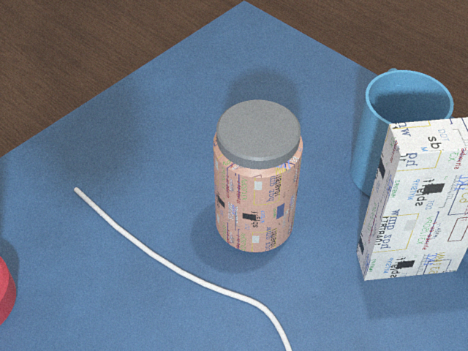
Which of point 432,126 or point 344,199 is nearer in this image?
point 432,126

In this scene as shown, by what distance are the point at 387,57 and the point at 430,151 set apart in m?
1.389

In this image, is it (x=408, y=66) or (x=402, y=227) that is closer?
(x=402, y=227)

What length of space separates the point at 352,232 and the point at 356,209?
1.20 inches

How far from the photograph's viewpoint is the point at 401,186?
52.6 centimetres

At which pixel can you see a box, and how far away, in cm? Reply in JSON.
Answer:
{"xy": [417, 202], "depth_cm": 54.6}

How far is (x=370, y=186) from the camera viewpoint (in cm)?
69.1

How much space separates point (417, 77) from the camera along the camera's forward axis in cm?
66.5

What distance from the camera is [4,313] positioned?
599 millimetres

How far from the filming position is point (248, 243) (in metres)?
0.638

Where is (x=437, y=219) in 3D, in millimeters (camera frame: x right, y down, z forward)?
(174, 38, 569)

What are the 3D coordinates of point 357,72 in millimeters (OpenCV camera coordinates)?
(153, -129, 827)

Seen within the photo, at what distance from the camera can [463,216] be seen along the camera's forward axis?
0.569 meters

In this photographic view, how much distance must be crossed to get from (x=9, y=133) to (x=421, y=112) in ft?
3.964

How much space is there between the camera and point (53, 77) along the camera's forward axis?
177.0cm

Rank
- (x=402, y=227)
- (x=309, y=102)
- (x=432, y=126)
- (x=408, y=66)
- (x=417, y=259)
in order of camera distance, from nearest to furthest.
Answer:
(x=432, y=126) → (x=402, y=227) → (x=417, y=259) → (x=309, y=102) → (x=408, y=66)

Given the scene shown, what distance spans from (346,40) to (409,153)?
1434 millimetres

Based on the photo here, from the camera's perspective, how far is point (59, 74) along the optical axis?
69.99 inches
